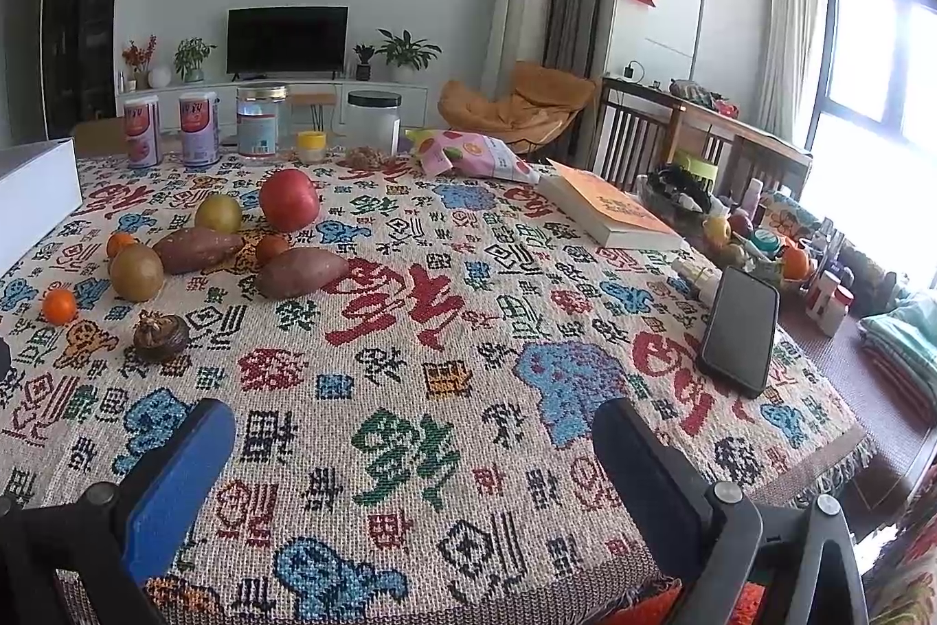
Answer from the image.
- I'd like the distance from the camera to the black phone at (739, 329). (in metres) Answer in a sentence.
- The camera is separated from the black phone at (739, 329) by 0.314 metres.
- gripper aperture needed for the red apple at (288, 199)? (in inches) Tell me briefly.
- The width of the red apple at (288, 199) is 2.4 inches.
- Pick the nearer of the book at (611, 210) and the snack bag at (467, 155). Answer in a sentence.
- Of the book at (611, 210) and the snack bag at (467, 155), nearest the camera position is the book.
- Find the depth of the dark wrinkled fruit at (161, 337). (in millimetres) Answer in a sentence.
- Seen from the camera, the dark wrinkled fruit at (161, 337) lies at a depth of 249 millimetres.
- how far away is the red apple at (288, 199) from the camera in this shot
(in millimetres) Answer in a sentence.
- In this image, the depth of the red apple at (288, 199) is roughly 408 millimetres.
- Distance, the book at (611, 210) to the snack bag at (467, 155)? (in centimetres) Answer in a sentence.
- The distance separating the book at (611, 210) and the snack bag at (467, 155) is roughly 23.6 centimetres.
